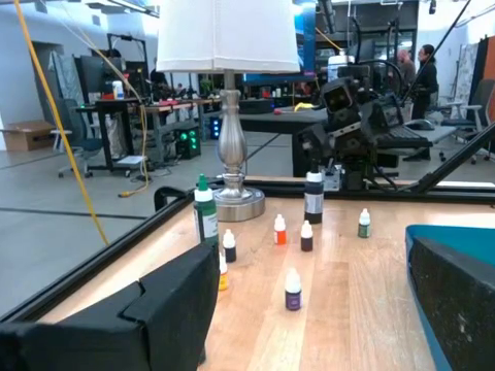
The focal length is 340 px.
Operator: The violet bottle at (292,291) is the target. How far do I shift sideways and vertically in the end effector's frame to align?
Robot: Move the gripper 0.2 cm to the right and 18.6 cm down.
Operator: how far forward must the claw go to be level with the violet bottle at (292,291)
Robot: Estimated 22.4 cm.
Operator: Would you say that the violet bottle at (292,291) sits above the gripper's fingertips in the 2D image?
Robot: No.
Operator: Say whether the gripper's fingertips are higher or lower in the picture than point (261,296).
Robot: In the picture, the gripper's fingertips appear higher than point (261,296).
